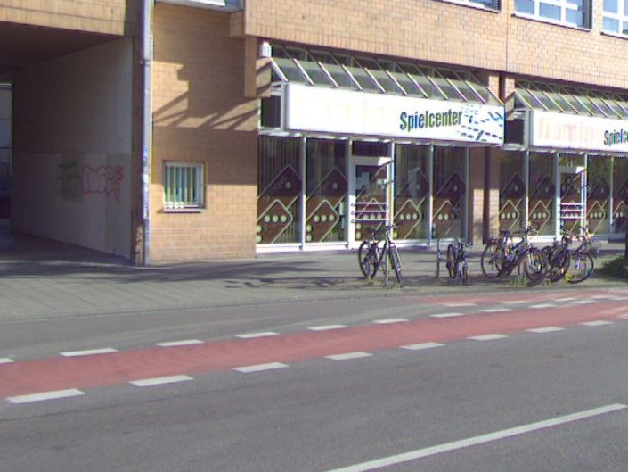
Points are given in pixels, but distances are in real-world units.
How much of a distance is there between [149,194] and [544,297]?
828 cm

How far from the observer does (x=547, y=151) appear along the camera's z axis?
84.7ft

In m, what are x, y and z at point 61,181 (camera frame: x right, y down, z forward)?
(-5.76, -1.24, 21.35)

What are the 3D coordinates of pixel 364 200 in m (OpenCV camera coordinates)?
(1.30, -0.86, 21.91)

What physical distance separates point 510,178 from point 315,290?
11868mm

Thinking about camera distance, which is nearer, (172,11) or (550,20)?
(172,11)

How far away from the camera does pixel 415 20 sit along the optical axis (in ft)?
70.6

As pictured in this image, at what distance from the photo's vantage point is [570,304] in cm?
1282

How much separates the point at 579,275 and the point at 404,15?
25.5ft

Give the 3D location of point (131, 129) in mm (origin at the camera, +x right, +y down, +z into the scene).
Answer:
(-3545, -2024, 17975)

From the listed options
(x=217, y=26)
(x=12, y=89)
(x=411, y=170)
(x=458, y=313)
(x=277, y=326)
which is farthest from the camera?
(x=12, y=89)

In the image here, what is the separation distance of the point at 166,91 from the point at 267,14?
107 inches

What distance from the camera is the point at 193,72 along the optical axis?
19.2m

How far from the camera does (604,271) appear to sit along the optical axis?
18.3 m

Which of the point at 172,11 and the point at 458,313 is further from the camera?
the point at 172,11

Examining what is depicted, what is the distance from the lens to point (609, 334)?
9973mm

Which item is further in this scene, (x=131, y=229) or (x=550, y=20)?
(x=550, y=20)

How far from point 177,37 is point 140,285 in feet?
20.2

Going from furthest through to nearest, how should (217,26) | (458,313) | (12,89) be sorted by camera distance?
1. (12,89)
2. (217,26)
3. (458,313)

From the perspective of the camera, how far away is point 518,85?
90.7 ft

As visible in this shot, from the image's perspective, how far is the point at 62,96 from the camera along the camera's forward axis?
2124cm

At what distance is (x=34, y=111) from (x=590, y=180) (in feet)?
52.9

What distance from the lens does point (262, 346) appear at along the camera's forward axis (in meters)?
9.46
